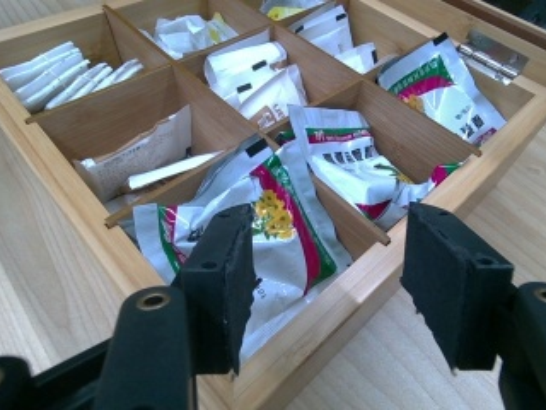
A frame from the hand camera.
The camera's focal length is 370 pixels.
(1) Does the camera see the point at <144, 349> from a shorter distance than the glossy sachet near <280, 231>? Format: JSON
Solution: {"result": true}
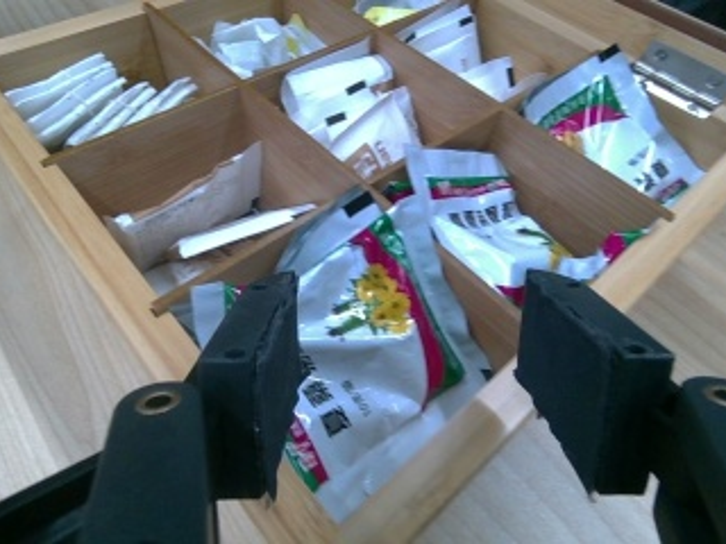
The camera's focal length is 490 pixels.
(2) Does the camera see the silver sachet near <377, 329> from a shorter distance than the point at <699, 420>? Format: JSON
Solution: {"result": false}
